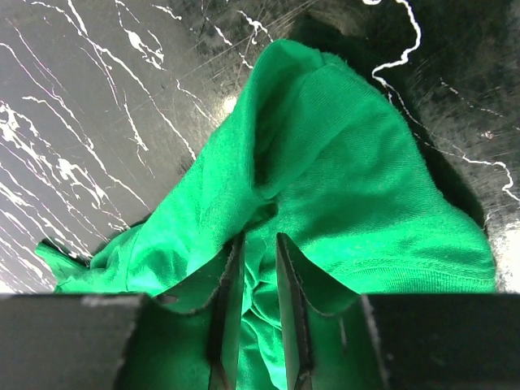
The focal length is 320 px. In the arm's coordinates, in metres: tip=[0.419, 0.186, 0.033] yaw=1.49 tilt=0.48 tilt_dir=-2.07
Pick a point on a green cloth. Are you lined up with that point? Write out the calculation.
Green cloth: pixel (313, 160)
Spot straight below the gripper: (264, 232)
Error right in the image ≈ 0.019 m
Error up in the image ≈ 0.041 m
Image right, in the arm's axes = (cos(yaw), sin(yaw)) = (cos(1.49), sin(1.49)) = (0.081, 0.997)
Image up, in the arm's axes = (-sin(yaw), cos(yaw)) = (-0.997, 0.081)
Move = error right * image right + error up * image up = 0.019 * (0.081, 0.997) + 0.041 * (-0.997, 0.081) = (-0.039, 0.022) m
Target = tip + move = (0.419, 0.186) + (-0.039, 0.022) = (0.380, 0.208) m
Distance to move = sqrt((-0.039)^2 + 0.022^2) = 0.045 m
Lined up (within 0.02 m)? 0.045 >= 0.02, so no
